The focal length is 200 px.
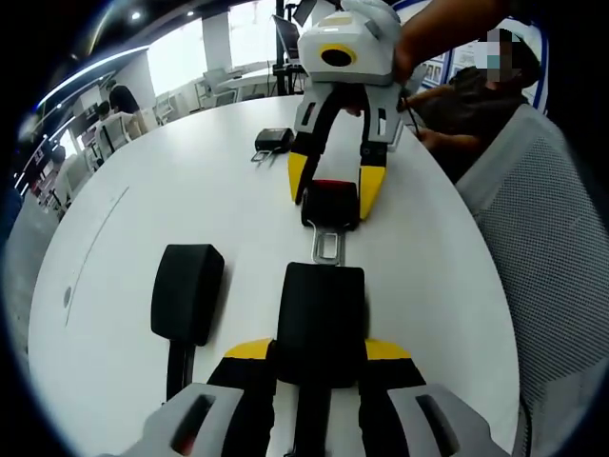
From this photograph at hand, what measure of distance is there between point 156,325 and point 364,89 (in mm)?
264

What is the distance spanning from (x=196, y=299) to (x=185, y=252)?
3.8cm

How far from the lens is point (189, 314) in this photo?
0.105 meters

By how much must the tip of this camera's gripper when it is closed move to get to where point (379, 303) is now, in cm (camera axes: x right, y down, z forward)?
(4.3, -1.7, 1.9)

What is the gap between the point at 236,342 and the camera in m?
0.119

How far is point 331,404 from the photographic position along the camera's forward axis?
0.314 ft

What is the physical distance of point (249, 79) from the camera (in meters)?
1.264

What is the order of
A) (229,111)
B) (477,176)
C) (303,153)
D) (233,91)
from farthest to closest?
(233,91) > (229,111) > (477,176) > (303,153)

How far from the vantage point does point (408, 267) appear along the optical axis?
151 millimetres

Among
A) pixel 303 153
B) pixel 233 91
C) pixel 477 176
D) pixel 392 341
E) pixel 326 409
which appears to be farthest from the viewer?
pixel 233 91

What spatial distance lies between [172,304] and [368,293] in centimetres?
13.8

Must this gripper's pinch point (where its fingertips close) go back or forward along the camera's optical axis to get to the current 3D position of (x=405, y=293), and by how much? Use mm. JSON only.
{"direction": "forward", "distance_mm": 22}

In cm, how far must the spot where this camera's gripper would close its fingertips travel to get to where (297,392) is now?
3.9

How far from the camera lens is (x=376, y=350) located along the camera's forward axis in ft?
0.285

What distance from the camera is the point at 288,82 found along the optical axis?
0.687 meters

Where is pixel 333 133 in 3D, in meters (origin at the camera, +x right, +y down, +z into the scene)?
(0.032, -0.181, 0.293)

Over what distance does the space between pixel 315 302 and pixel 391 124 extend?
0.504 feet

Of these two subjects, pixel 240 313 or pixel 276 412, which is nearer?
pixel 276 412

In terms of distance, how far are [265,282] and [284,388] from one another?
0.078 m

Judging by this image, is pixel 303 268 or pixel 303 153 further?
pixel 303 153

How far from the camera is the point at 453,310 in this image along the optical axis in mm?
126

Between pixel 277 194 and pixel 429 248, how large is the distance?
158 mm

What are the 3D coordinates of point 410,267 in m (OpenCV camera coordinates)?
(0.079, 0.018, 0.151)

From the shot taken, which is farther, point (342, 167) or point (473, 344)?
point (342, 167)

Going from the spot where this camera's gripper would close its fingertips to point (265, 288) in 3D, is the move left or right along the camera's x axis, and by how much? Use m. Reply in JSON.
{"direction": "left", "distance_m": 0.040}

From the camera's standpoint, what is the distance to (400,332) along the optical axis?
4.77 inches

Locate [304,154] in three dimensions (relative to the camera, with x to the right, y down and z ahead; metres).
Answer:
(-0.009, -0.083, 0.173)
